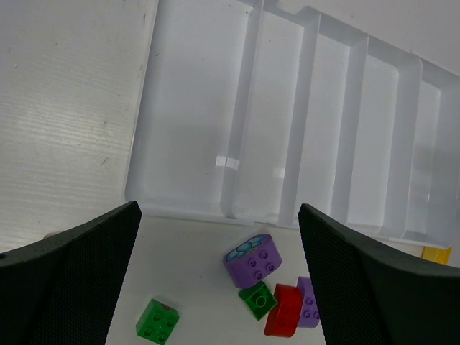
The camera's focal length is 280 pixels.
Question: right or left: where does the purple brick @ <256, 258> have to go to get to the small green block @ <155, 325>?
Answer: left

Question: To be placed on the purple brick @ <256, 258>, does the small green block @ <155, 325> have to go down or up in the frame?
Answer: up

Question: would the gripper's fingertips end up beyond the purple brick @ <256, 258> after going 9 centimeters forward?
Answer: yep

